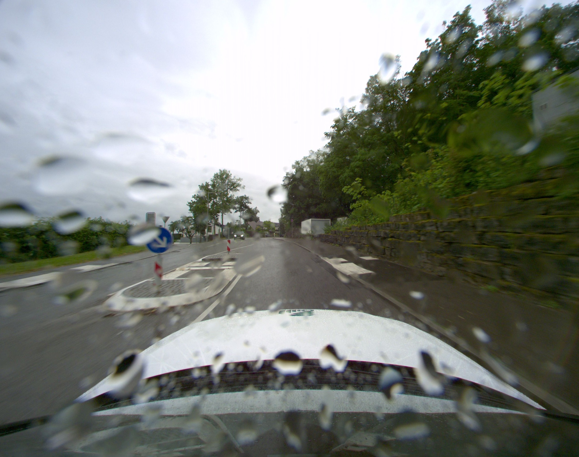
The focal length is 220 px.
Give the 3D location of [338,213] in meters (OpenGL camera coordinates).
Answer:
(7.71, 2.25, -37.10)

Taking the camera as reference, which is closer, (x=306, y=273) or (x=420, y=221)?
(x=306, y=273)

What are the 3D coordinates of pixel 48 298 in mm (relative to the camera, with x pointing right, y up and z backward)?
(-5743, -1650, -5082)

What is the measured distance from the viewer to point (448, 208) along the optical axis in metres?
6.72

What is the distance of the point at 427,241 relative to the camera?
7.11 m

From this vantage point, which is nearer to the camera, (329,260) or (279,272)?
(279,272)

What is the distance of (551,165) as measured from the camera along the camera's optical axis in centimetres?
438

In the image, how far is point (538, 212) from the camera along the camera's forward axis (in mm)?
4309

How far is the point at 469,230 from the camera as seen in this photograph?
5.74 meters

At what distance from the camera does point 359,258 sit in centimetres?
934

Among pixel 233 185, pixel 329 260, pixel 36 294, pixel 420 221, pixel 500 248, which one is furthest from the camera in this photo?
pixel 233 185

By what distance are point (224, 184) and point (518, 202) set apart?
46.9 m

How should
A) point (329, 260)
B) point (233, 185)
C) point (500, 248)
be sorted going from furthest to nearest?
point (233, 185), point (329, 260), point (500, 248)

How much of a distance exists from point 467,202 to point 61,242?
22.0 meters

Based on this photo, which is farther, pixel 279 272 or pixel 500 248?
pixel 279 272

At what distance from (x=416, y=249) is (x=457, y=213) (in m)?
1.73

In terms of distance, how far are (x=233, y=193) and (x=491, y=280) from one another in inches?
1762

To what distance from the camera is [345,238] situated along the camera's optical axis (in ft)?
49.5

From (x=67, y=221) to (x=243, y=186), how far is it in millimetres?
34477

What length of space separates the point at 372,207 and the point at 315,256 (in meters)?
5.07

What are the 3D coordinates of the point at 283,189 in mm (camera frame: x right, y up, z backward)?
(-1863, 6949, -40821)

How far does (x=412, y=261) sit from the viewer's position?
7820 mm

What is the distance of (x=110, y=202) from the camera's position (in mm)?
4498
